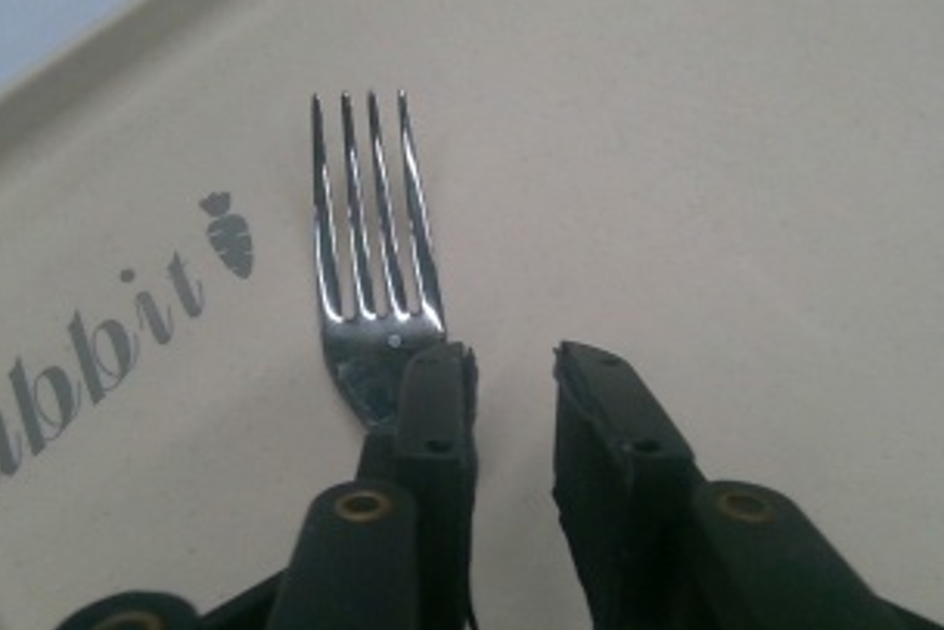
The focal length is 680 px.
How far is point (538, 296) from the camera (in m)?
0.140
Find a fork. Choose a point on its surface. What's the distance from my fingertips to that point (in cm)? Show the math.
Where the fingertips would meet: at (499, 408), depth ≈ 11.4 cm
Fork: at (374, 336), depth ≈ 13.4 cm
Forward = object depth - fingertip depth = 13.4 - 11.4 = 2.0 cm
Right of the fingertips ≈ -2.3 cm
Down from the fingertips ≈ -1.3 cm
Distance = √(forward² + right² + down²) = √(2.0² + (-2.3)² + (-1.3)²) = 3.3 cm
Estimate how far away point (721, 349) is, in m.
0.140
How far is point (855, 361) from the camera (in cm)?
14.2
